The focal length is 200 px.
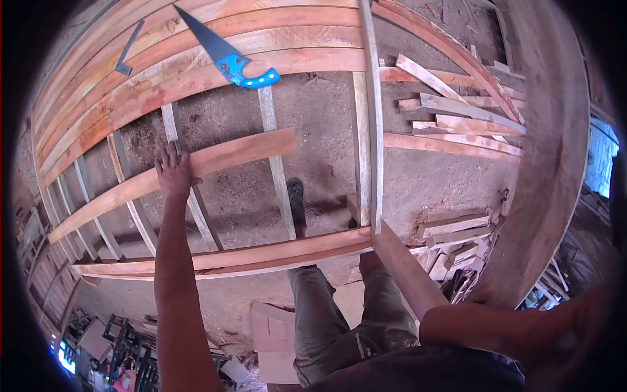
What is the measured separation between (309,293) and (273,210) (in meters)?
0.536

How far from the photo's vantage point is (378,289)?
657mm

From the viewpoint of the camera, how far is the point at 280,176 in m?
0.596

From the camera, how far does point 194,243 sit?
96.3cm

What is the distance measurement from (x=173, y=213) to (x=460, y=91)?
1.420 meters

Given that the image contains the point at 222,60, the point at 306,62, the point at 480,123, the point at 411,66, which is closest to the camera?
the point at 222,60

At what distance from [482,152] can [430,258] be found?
3.012 feet

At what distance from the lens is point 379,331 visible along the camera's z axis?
1.626ft

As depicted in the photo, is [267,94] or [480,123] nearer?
[267,94]

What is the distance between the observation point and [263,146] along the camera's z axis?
52.2 cm

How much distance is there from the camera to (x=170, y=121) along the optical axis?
1.420 ft

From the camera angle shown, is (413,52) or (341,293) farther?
(341,293)

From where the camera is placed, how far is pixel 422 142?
37.74 inches

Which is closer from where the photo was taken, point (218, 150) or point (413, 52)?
point (218, 150)

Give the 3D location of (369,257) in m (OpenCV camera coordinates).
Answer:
(0.217, 0.248, 0.836)

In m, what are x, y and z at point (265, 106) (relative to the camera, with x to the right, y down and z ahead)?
(-0.150, -0.261, 0.494)

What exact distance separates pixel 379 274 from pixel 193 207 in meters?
0.712

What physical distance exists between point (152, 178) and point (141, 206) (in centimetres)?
23.4

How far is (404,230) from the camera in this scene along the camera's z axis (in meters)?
1.241

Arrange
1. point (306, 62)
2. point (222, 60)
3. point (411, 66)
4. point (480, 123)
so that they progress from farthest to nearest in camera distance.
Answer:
point (480, 123)
point (411, 66)
point (306, 62)
point (222, 60)

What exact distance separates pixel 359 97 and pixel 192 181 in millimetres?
548

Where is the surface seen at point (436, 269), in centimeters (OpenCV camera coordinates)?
(97.9, 57.8, 140.3)

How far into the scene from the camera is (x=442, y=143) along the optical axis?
979mm
